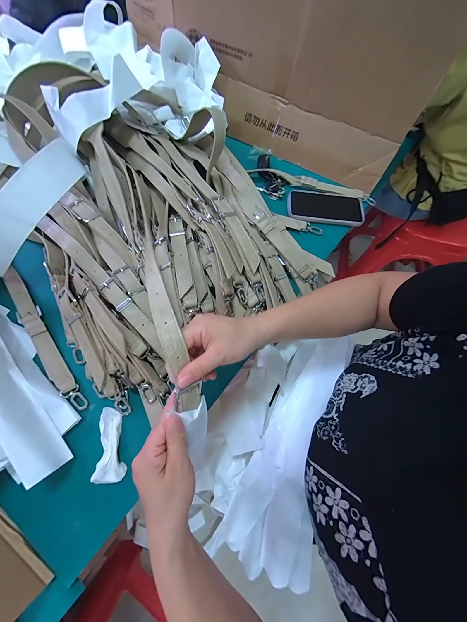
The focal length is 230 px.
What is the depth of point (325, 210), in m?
0.513
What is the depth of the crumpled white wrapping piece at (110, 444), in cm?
34.0
